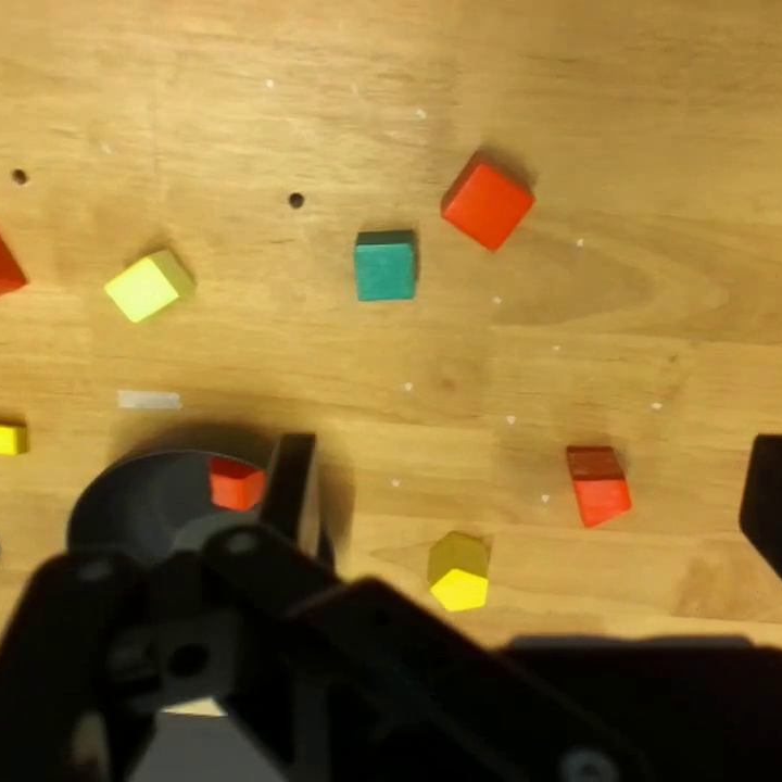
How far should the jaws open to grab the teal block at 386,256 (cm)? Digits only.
3.4
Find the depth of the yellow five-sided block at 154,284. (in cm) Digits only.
45.4
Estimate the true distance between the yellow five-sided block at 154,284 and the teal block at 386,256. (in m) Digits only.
0.133
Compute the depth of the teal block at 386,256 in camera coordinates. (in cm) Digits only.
44.2
